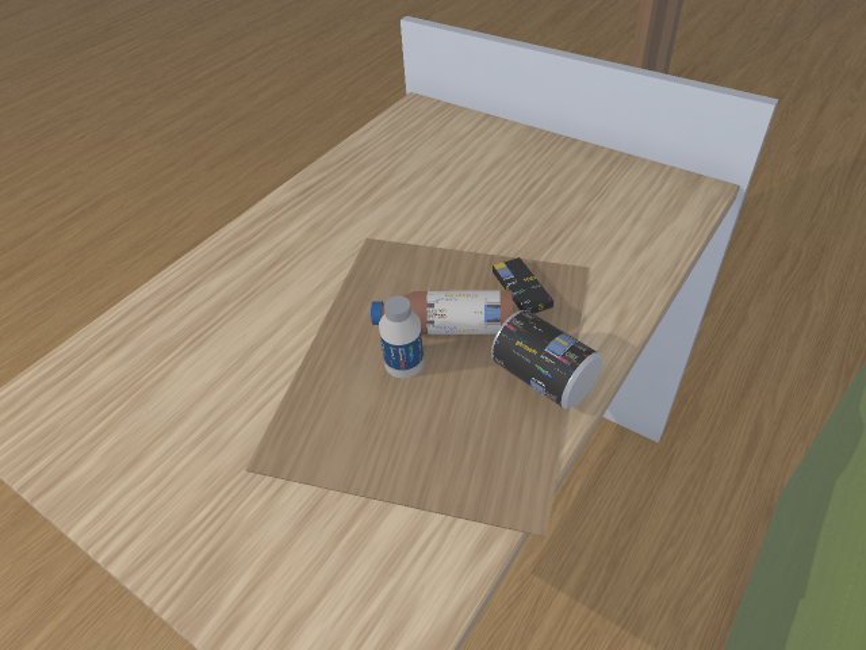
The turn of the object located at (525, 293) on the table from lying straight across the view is 68 deg.
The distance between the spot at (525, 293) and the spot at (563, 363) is 18.3 centimetres.
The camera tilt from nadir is 44 deg.
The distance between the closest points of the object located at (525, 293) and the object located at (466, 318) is 1.5 centimetres.
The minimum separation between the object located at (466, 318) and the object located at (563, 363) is 1.1 centimetres.
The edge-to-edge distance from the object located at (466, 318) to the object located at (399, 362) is 1.0 centimetres.
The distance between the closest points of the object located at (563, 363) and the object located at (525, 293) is 4.5 centimetres.
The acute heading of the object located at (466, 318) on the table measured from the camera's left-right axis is 2 deg.
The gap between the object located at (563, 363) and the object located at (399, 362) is 8.4 centimetres.
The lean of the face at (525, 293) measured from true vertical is 90 deg.
